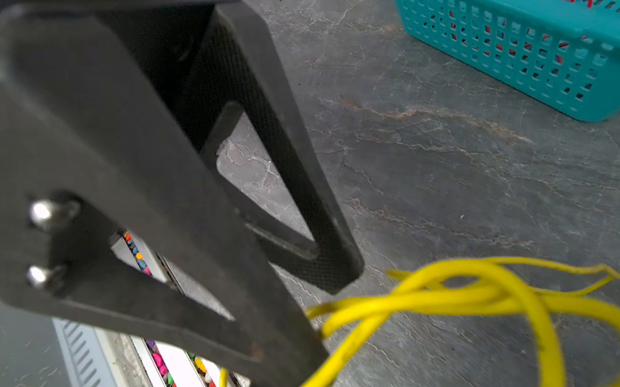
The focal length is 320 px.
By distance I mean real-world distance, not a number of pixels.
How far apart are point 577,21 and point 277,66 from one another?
0.19m

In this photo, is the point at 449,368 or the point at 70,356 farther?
the point at 70,356

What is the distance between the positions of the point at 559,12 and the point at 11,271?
0.27 meters

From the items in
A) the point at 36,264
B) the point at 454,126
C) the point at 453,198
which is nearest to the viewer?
the point at 36,264

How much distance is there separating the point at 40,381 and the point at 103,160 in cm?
39.7

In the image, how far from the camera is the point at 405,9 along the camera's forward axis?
1.072 feet

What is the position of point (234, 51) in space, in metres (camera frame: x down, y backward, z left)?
(-0.035, -0.084, 0.020)

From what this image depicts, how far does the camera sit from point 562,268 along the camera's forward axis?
0.24 metres

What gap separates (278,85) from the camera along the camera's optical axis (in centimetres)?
9.1

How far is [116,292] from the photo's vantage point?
0.242ft

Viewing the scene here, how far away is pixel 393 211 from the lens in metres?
0.29

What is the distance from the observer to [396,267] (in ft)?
0.88

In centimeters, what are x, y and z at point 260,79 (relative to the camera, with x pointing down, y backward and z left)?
(-2.8, -8.6, 1.3)

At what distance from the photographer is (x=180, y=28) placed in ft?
0.25

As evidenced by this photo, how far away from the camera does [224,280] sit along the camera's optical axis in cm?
5.8

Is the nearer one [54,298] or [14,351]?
[54,298]

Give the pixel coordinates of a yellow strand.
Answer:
(506, 306)

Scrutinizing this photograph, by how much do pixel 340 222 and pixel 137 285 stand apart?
0.06 metres
